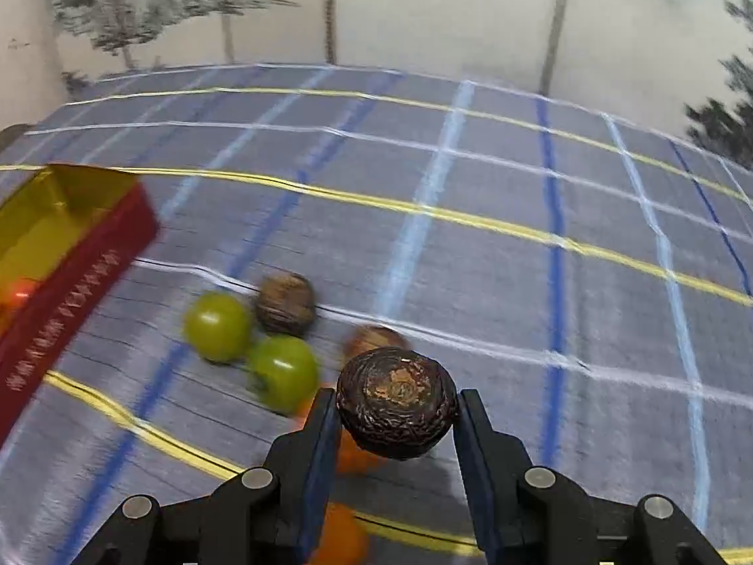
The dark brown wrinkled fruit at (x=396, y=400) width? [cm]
3.4
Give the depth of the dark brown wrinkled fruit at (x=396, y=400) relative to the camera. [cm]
10.6
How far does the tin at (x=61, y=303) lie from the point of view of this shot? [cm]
19.6
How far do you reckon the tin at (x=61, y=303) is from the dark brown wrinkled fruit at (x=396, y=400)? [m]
0.234
